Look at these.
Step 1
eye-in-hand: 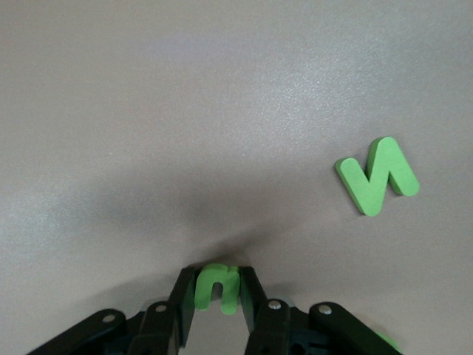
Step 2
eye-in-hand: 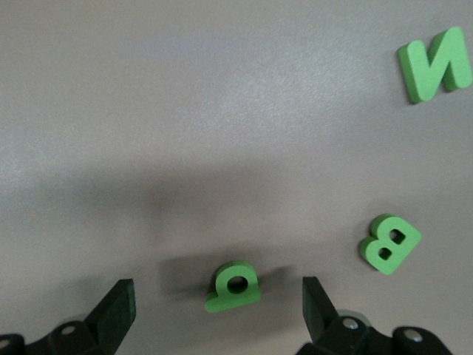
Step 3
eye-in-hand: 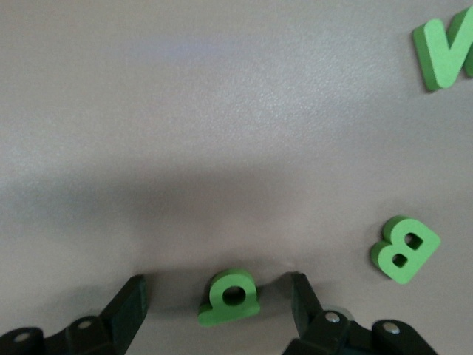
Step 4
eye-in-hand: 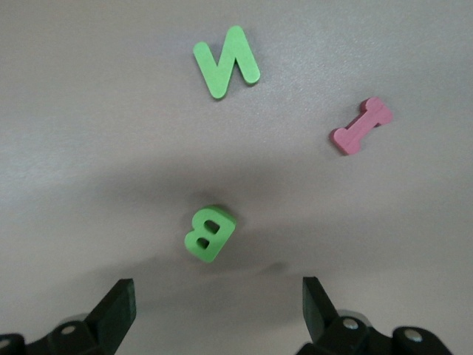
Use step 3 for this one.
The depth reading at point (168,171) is 5.5 in.
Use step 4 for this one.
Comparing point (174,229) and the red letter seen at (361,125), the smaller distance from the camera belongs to the red letter seen at (361,125).
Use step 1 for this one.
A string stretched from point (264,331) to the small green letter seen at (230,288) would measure 2.2 in.
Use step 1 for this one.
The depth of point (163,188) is 6.0 in.
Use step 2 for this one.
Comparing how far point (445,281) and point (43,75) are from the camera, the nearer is point (43,75).
